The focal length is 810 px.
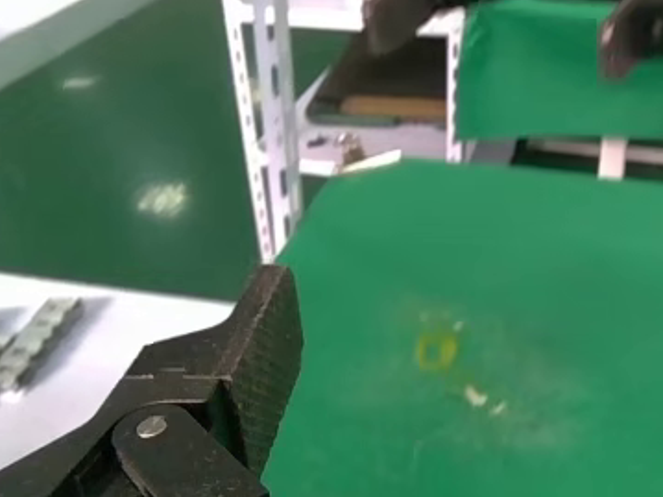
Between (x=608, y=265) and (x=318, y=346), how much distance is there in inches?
10.22

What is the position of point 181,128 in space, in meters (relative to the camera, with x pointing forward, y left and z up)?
(2.645, 0.449, 0.377)

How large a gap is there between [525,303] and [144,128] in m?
2.201

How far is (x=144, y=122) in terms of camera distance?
268.5 centimetres

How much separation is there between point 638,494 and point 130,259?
176.5cm

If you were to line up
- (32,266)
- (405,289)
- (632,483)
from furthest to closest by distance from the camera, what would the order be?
(32,266)
(405,289)
(632,483)

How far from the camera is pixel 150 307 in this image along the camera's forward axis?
33.43 inches

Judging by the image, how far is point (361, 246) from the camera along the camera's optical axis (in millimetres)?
711

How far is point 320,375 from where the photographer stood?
58.4cm

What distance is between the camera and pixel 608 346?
583mm

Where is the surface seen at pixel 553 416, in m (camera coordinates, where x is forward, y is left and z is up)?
(0.531, -0.150, -0.115)

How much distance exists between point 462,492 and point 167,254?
1698 millimetres

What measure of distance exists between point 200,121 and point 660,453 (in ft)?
7.681

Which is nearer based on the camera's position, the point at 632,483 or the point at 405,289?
the point at 632,483

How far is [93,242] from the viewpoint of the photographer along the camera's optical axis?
2169mm

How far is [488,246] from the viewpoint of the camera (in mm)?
700

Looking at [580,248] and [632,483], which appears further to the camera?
[580,248]

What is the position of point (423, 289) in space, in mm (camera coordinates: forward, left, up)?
(656, -77, -33)

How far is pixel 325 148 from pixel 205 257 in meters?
0.441

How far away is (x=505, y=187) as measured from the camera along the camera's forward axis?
784 millimetres

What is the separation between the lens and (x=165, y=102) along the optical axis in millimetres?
2816

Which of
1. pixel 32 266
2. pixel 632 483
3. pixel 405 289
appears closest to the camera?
pixel 632 483
